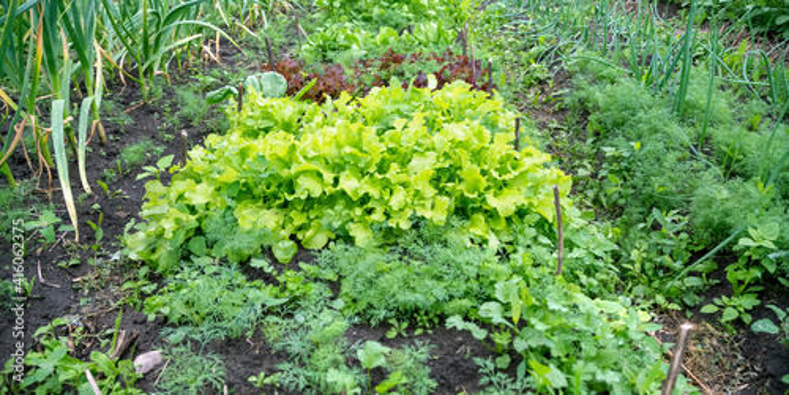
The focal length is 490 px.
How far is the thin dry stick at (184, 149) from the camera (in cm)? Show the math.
Opposite edges: (184, 129), (184, 164)
Real size ≈ 19.3 cm
Apparent size = 164 - 129 = 35 px
Depth = focal length × real size / apparent size = 490 × 19.3 / 35 = 270.2 cm
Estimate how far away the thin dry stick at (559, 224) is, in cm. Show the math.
Opposite edges: (556, 185), (560, 274)
Real size ≈ 37.5 cm
Apparent size = √((560 - 556)² + (274 - 185)²) = 89 px
Depth = focal length × real size / apparent size = 490 × 37.5 / 89 = 206.5 cm
